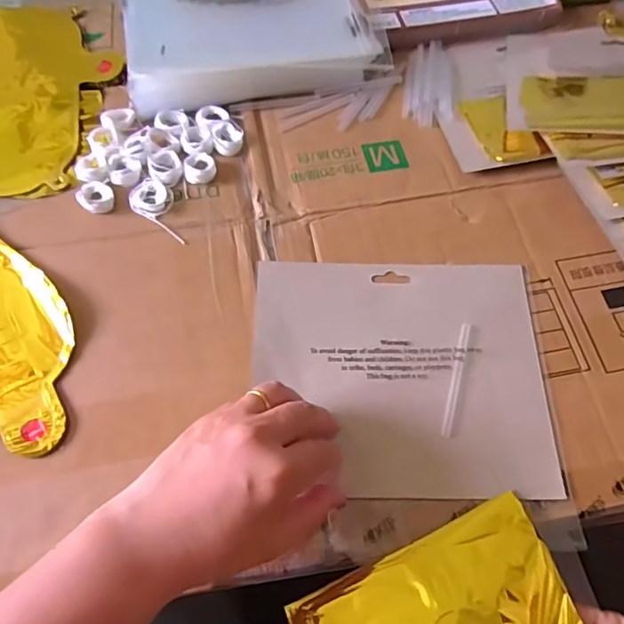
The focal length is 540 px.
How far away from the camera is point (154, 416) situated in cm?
34.8

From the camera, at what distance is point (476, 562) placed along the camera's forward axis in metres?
0.293

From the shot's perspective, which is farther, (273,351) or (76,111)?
(76,111)

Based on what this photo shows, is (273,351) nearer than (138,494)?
No

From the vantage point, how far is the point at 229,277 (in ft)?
1.299

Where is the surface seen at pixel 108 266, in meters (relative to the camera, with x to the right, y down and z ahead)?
(-0.150, -0.034, 0.398)

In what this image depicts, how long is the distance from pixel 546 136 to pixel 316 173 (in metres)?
0.186

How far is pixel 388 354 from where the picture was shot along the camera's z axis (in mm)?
367

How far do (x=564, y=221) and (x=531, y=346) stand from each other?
11.4cm

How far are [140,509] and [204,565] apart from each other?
40 millimetres

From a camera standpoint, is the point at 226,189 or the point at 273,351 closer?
the point at 273,351

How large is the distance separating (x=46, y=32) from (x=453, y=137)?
419 mm

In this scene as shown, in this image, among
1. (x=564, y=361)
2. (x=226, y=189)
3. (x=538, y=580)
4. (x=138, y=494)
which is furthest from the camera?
(x=226, y=189)

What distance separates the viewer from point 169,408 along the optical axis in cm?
34.9

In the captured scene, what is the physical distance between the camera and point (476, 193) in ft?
1.409

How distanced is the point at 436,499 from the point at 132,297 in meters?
0.246

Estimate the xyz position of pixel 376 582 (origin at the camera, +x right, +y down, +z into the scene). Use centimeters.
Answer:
(3.5, 14.7, 29.4)

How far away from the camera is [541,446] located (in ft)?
1.114

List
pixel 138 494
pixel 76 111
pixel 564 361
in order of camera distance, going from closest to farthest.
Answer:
pixel 138 494 < pixel 564 361 < pixel 76 111

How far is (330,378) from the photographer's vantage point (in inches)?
14.14

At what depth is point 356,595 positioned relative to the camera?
29.0 cm

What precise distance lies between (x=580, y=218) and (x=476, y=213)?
0.258 feet

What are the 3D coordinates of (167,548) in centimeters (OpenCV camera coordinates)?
(-6.5, 10.6, 24.2)
